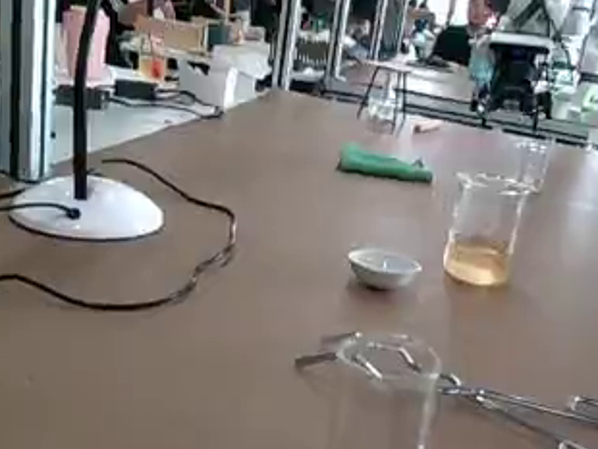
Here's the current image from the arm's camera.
### Is the spot at pixel (489, 185) nearer the camera than the spot at pixel (454, 155), or is it the reverse?
Options: the spot at pixel (489, 185) | the spot at pixel (454, 155)
the spot at pixel (489, 185)

### What's the distance to the spot at pixel (475, 207) from the camera position?
Options: 156.1 cm | 71.3 cm | 342.0 cm
71.3 cm

### From where this photo was taken, how far away is the spot at pixel (153, 291)?
Options: 31.7 cm | 60.9 cm
60.9 cm

### Need the closer of the spot at pixel (31, 372) and the spot at pixel (481, 234) to the camera.
Options: the spot at pixel (31, 372) | the spot at pixel (481, 234)
the spot at pixel (31, 372)

### If I'm looking through this camera, how far away is the spot at pixel (307, 132)?
Options: 82.5 cm | 145.7 cm
145.7 cm

### Estimate, in the real 3D scene, the distance from the spot at pixel (475, 207) to the spot at pixel (153, 291).
Options: 12.0 cm | 19.3 cm | 31.1 cm
31.1 cm

### I'm wondering how far the spot at pixel (489, 185) is from the spot at pixel (307, 132).
Options: 39.2 cm | 21.0 cm | 72.9 cm
72.9 cm

